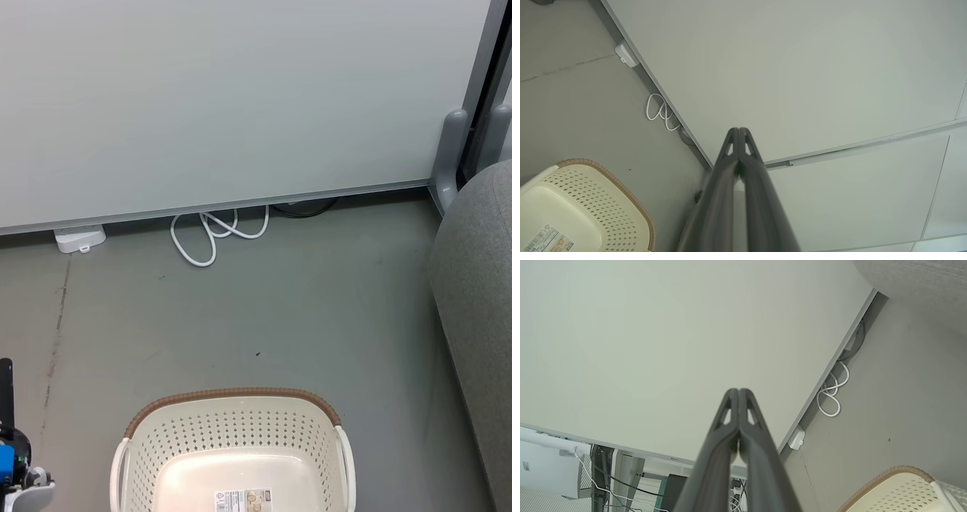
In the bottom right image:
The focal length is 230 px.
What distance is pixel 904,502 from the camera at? roughly 435 millimeters
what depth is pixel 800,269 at roughly 625 millimeters
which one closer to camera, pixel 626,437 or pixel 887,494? pixel 887,494
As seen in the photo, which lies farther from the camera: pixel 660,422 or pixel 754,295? pixel 660,422
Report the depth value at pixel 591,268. roughly 582 millimeters
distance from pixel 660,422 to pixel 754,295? roughly 576 millimeters
